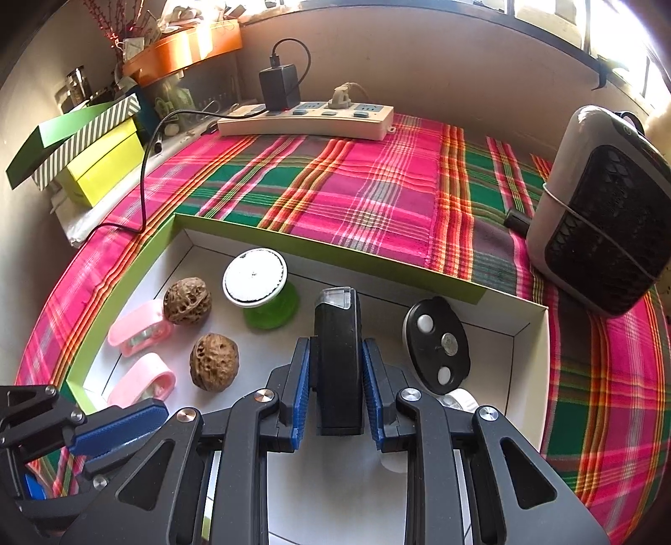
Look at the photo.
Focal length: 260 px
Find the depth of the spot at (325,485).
0.091 m
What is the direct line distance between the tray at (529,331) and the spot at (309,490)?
0.134 m
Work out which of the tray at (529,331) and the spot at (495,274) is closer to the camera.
the tray at (529,331)
